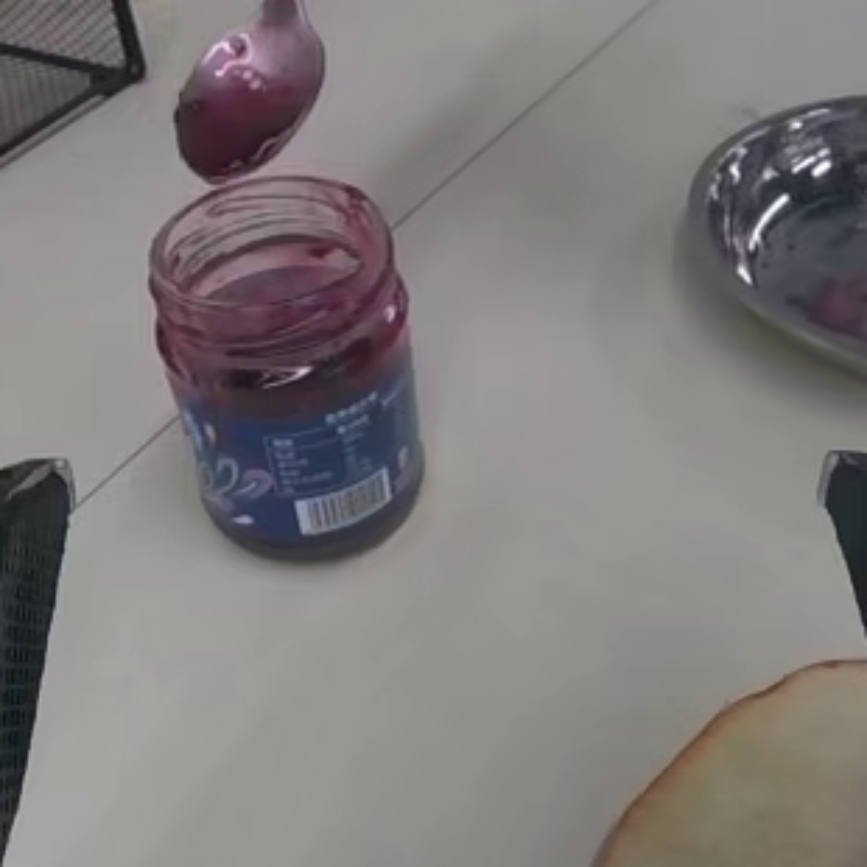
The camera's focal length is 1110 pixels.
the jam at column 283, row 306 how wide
~5.2 centimetres
